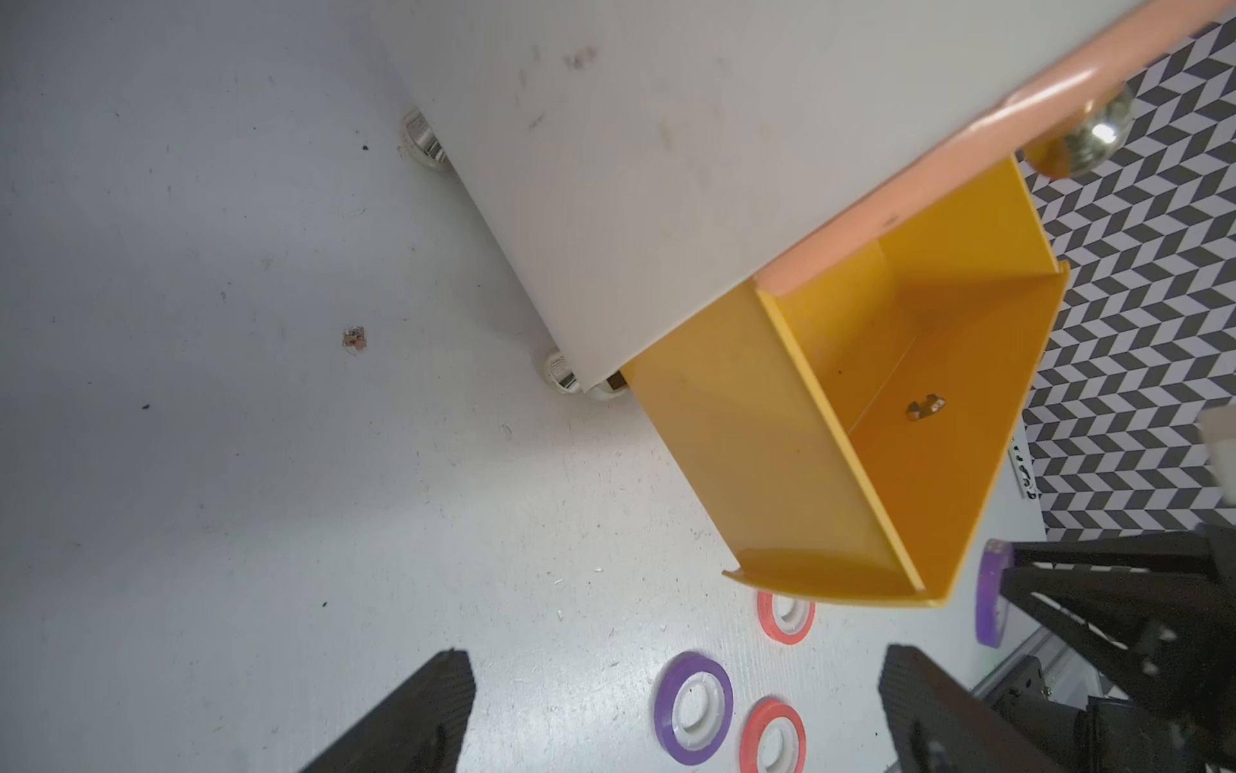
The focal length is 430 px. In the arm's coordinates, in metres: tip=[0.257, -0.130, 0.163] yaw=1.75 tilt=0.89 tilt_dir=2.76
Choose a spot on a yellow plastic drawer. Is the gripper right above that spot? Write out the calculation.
Yellow plastic drawer: at (843, 495)
Where the gripper would land: (490, 584)
Error right in the image ≈ 0.046 m
Error up in the image ≈ 0.033 m
Image right, in the arm's axes = (cos(yaw), sin(yaw)) = (cos(1.75), sin(1.75)) = (-0.178, 0.984)
Image up, in the arm's axes = (-sin(yaw), cos(yaw)) = (-0.984, -0.178)
Move = error right × image right + error up × image up = 0.046 × (-0.178, 0.984) + 0.033 × (-0.984, -0.178) = (-0.041, 0.039) m
New position = tip + move = (0.257, -0.130) + (-0.041, 0.039) = (0.216, -0.091) m
Length of the move = √((-0.041)² + 0.039²) = 0.057 m
Lined up (within 0.02 m)? 0.057 ≥ 0.02, so no
